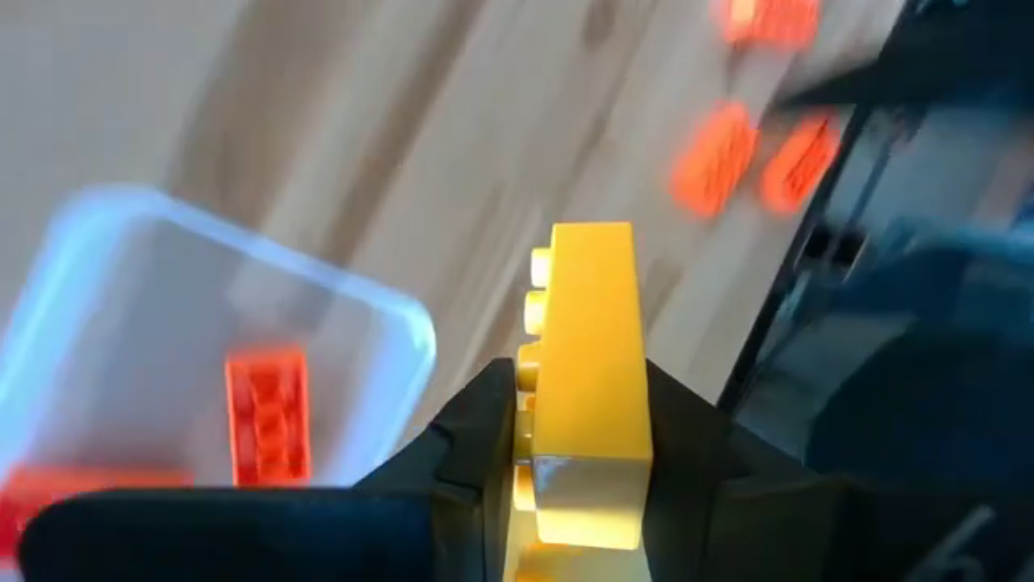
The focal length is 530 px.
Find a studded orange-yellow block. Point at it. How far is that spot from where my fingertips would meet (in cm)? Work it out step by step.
Where the fingertips would meet: pixel (569, 387), depth ≈ 11.0 cm
Studded orange-yellow block: pixel (584, 364), depth ≈ 9.0 cm
Forward = object depth − fingertip depth = 9.0 − 11.0 = -2.0 cm
Right of the fingertips ≈ 0.1 cm
Down from the fingertips ≈ -0.7 cm
Total distance = √(forward² + right² + down²) = √((-2.0)² + 0.1² + (-0.7)²) = 2.1 cm
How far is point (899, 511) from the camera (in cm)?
3.6
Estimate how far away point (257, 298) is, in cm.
24.5
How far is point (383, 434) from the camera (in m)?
0.29
